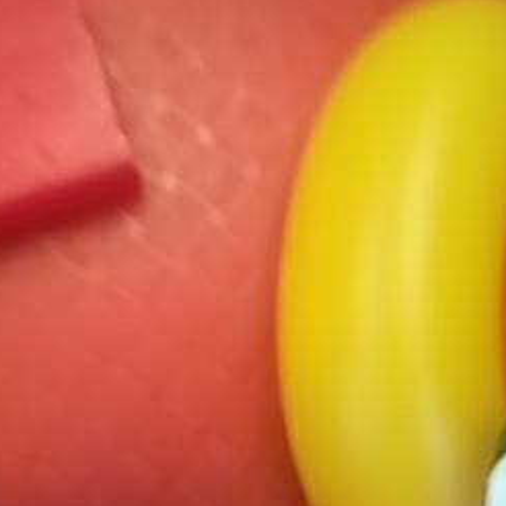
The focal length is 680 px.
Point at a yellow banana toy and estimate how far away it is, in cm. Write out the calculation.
Position in the image: (398, 227)
Endpoints: (279, 320), (500, 336)
Span in the image = sqrt((500 - 279)^2 + (336 - 320)^2) = 222 px
Actual span ≈ 2.8 cm
Distance = focal length * actual span / span in the image = 680 * 2.8 / 222 = 8.6 cm
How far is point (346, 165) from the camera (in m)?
0.085
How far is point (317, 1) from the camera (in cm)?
10.5
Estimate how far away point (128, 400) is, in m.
0.095
